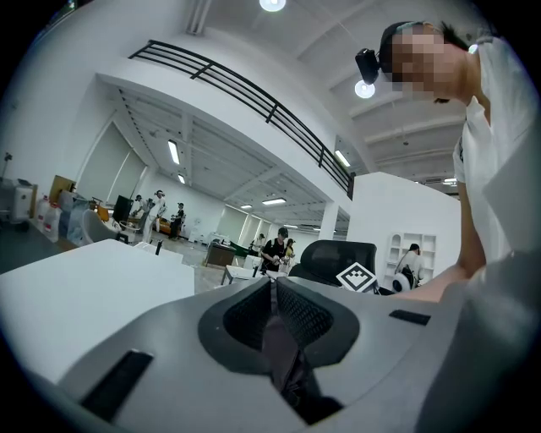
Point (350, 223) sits 10 feet from the camera.
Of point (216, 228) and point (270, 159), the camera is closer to point (270, 159).
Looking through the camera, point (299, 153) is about 7 feet away.
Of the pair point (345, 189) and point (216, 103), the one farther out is point (345, 189).
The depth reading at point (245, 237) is 16 feet.
